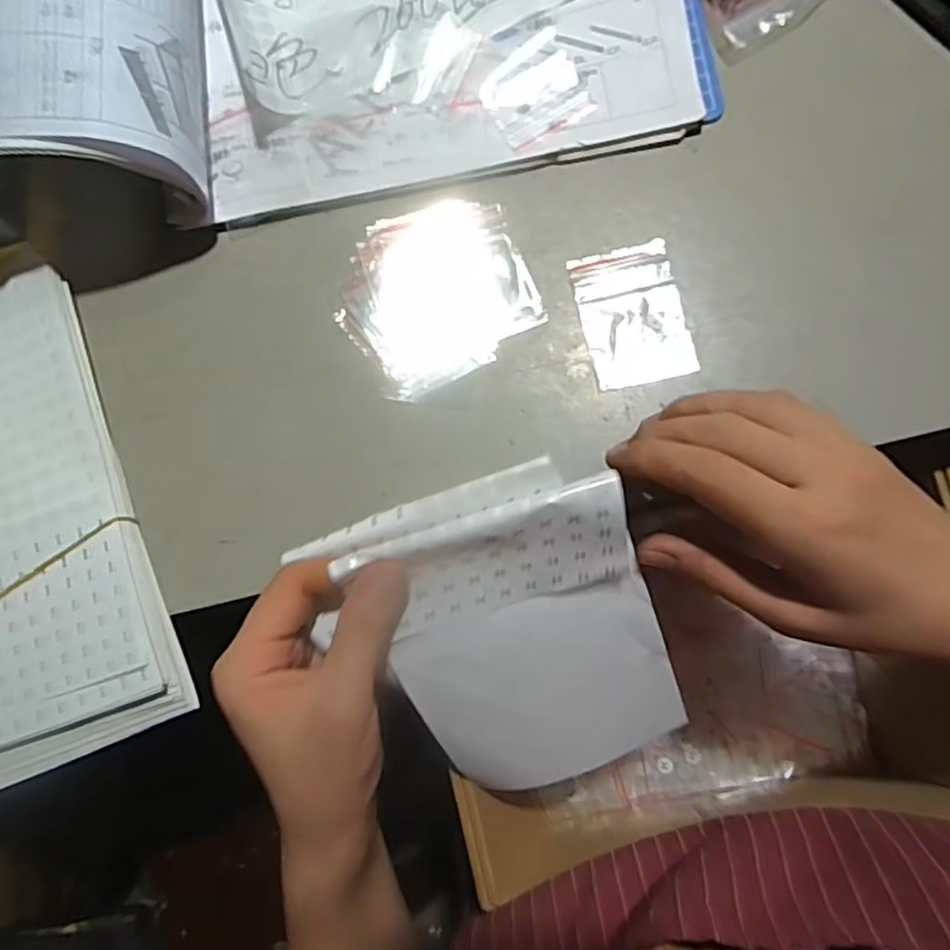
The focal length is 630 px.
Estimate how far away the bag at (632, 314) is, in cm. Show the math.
Endpoints: (614, 250), (649, 384)
Actual size ≈ 6.9 cm
Size in the image = sqrt((649 - 614)^2 + (384 - 250)^2) = 138 px
Depth = focal length * actual size / size in the image = 630 * 6.9 / 138 = 31.5 cm
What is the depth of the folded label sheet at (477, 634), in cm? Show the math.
Endpoints: (331, 579), (621, 481)
Actual size ≈ 14.9 cm
Size in the image = sqrt((621 - 331)^2 + (579 - 481)^2) = 306 px
Depth = focal length * actual size / size in the image = 630 * 14.9 / 306 = 30.7 cm
